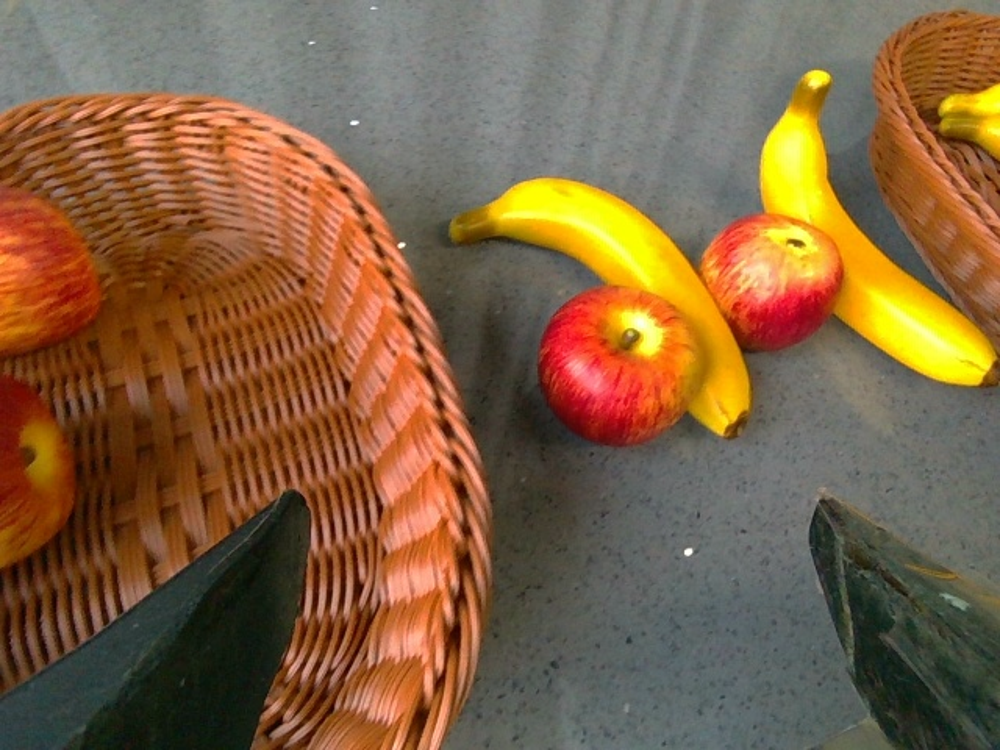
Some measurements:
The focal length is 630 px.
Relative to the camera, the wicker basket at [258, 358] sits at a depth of 285 millimeters.
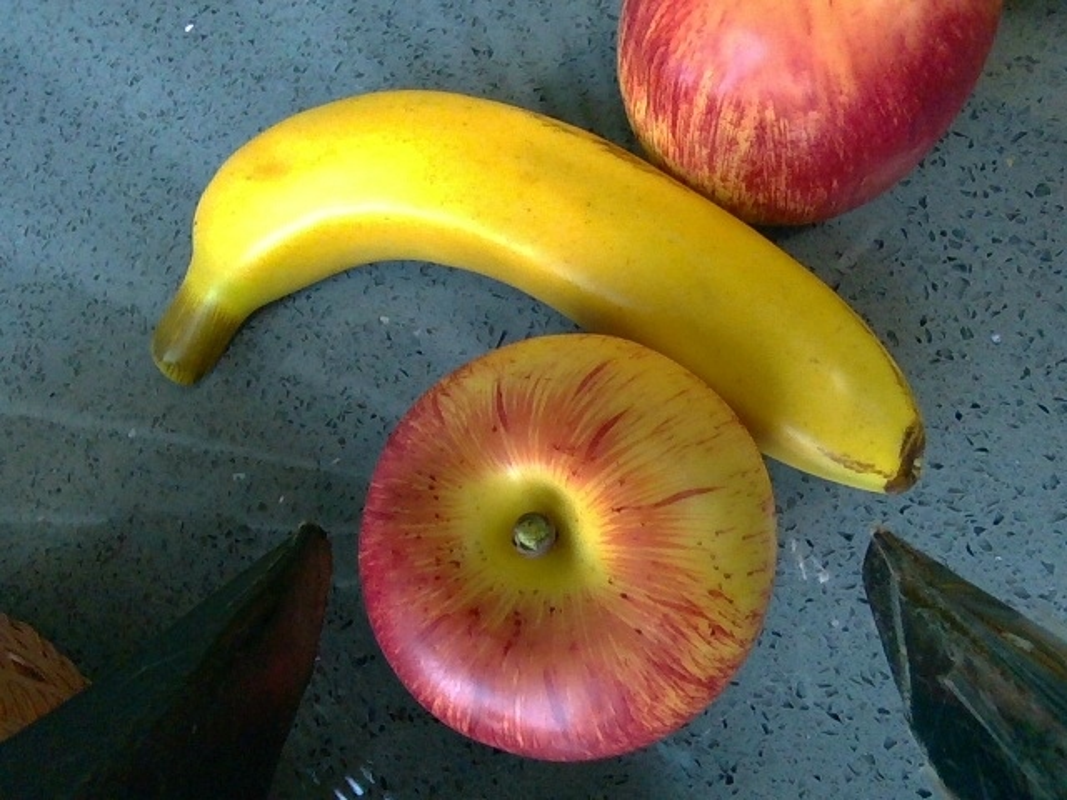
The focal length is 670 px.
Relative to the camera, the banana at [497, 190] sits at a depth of 142 millimeters.
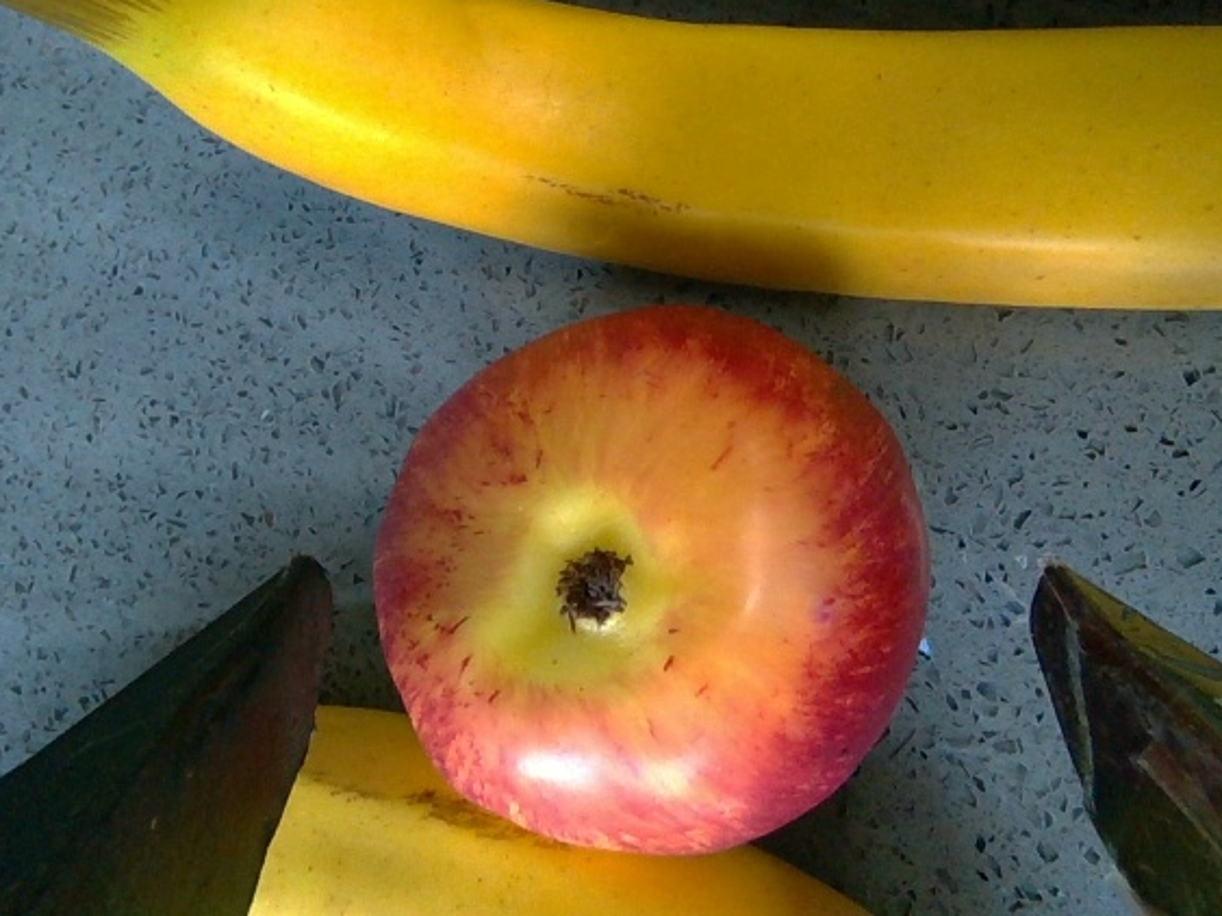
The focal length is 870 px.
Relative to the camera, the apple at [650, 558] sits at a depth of 89 millimeters.
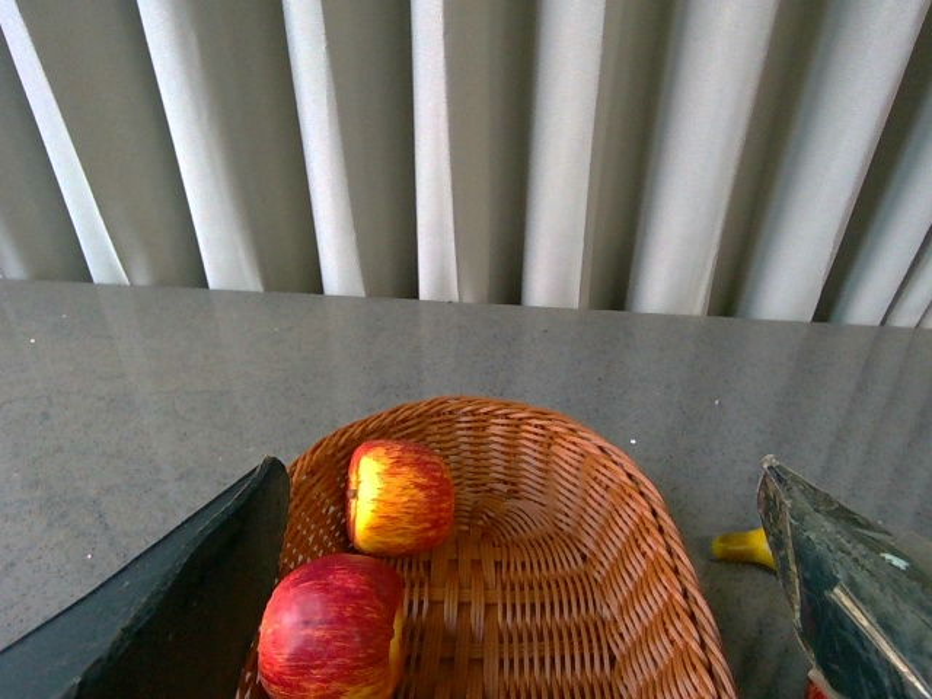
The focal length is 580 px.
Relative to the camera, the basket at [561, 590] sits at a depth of 331 millimeters.
